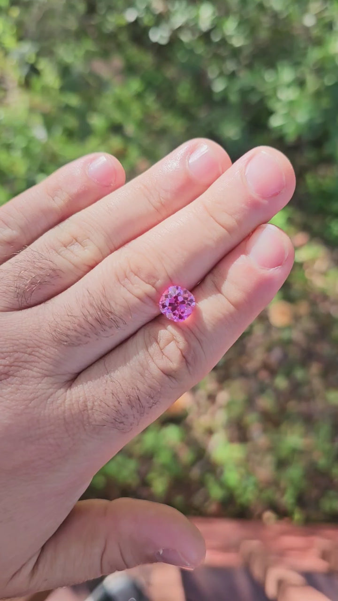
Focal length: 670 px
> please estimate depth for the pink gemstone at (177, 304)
19 cm
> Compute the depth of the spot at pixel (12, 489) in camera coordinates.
20 cm
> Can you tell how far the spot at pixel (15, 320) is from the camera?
20 cm
